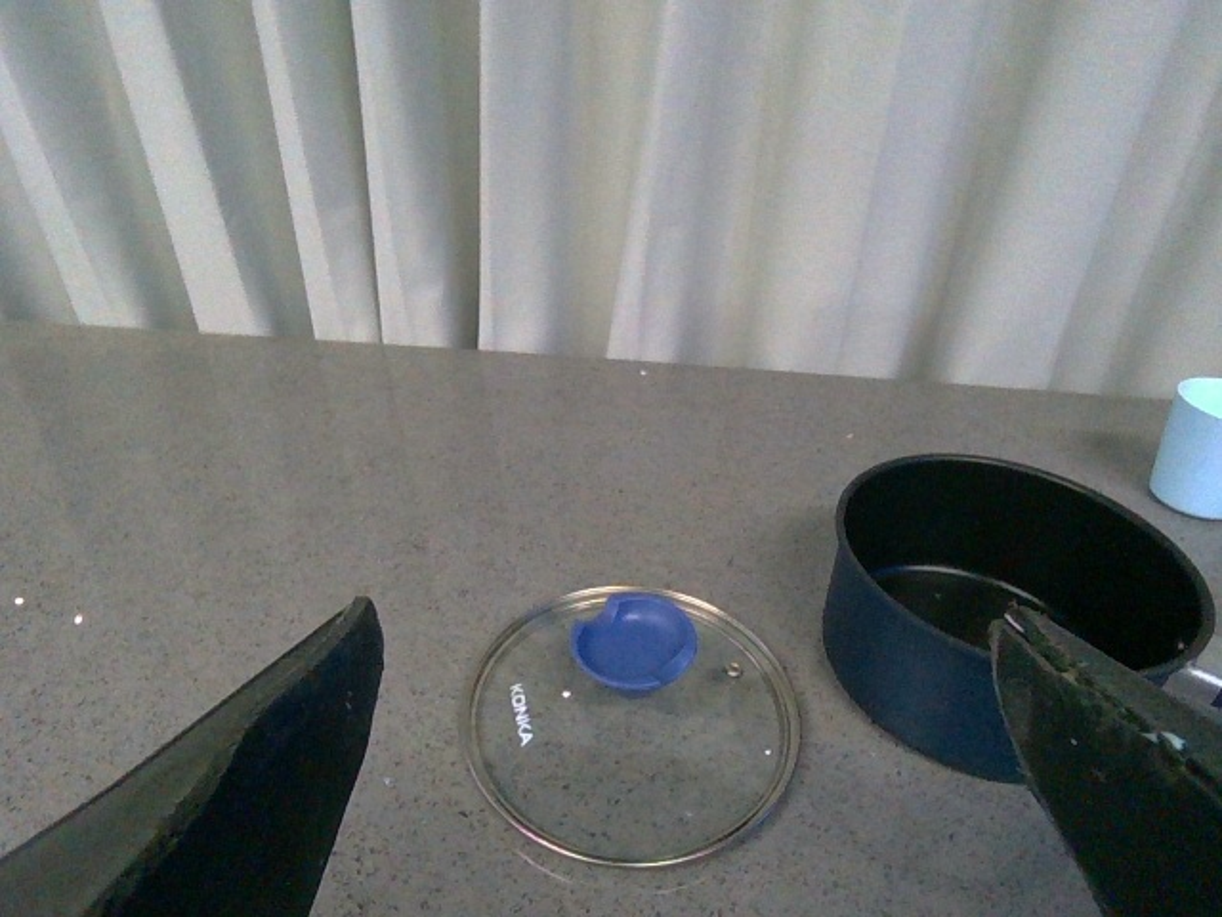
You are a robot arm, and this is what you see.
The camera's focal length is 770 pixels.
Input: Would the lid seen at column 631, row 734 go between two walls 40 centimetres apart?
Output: Yep.
